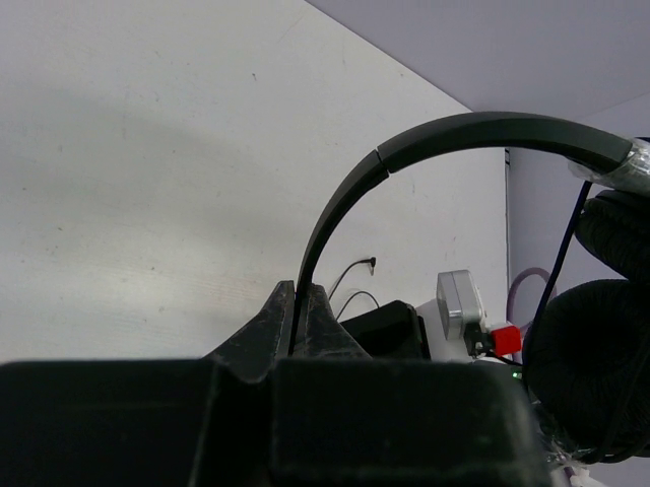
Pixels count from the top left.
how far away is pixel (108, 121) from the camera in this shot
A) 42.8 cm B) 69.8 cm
A) 42.8 cm
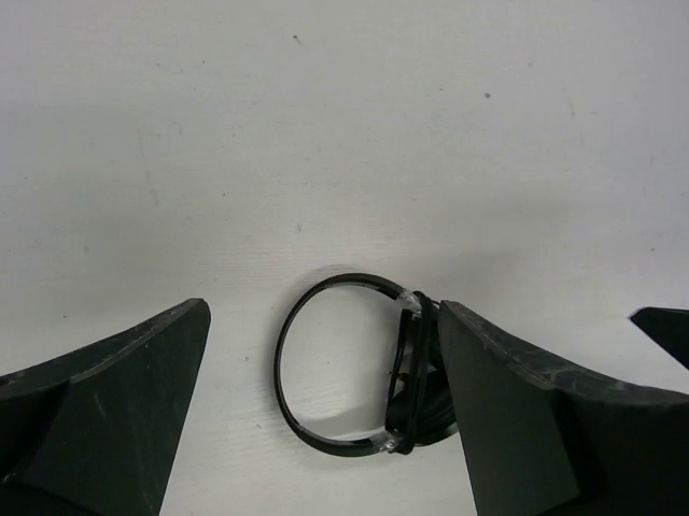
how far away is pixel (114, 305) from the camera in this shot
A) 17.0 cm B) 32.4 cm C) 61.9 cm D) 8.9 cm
B) 32.4 cm
